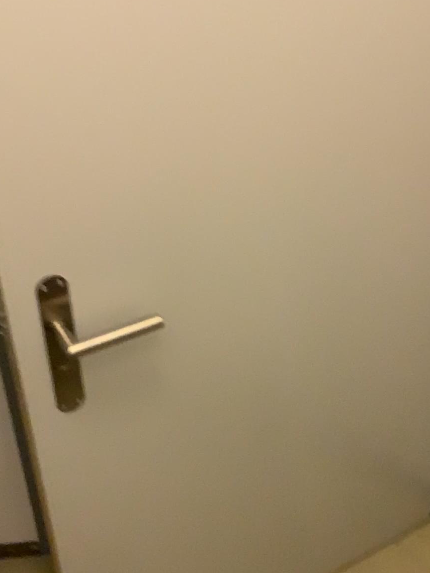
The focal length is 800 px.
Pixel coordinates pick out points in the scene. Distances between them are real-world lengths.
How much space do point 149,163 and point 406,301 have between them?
64 cm

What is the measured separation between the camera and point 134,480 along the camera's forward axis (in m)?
1.27

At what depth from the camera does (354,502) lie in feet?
5.67

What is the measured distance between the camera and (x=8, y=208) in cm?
88

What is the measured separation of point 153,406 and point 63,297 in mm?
279

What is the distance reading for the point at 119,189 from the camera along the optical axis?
95cm

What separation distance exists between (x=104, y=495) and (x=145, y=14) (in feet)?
2.46

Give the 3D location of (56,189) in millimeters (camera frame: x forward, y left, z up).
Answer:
(905, 178, 109)

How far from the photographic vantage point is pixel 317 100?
3.41ft

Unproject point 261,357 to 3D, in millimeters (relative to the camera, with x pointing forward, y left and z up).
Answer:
(1267, -74, -114)

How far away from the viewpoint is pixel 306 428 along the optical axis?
144 centimetres

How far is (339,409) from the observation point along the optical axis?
4.83ft

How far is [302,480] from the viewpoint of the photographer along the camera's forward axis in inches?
60.8

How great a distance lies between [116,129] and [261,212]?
271mm

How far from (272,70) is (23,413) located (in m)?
0.56

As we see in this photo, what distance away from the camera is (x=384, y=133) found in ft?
3.74

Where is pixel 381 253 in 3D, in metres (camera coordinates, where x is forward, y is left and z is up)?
(1.28, -0.27, 0.05)
